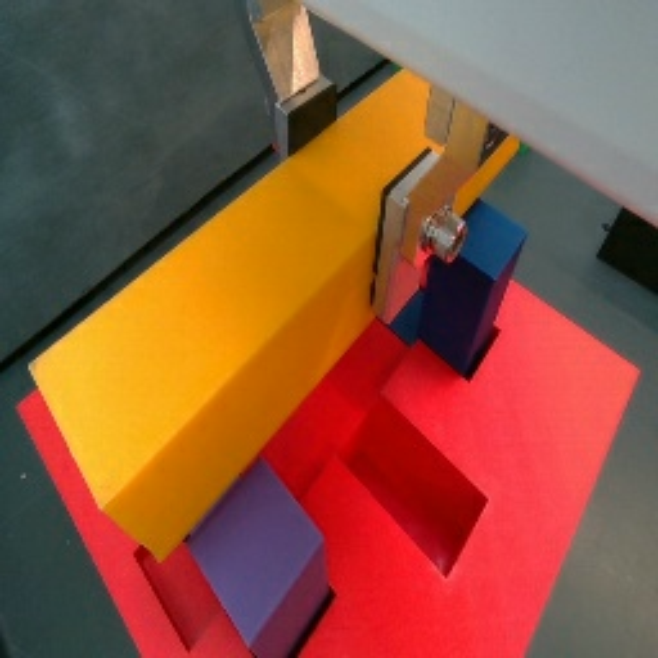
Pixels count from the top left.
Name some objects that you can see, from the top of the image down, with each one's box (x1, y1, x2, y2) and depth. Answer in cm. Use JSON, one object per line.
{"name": "blue block", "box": [419, 200, 527, 375], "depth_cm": 18.4}
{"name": "black plastic part", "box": [599, 208, 658, 293], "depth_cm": 29.4}
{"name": "red board with slots", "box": [21, 283, 637, 658], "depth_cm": 20.7}
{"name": "blue block", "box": [391, 290, 424, 347], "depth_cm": 23.7}
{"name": "purple block", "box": [188, 460, 329, 658], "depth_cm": 11.9}

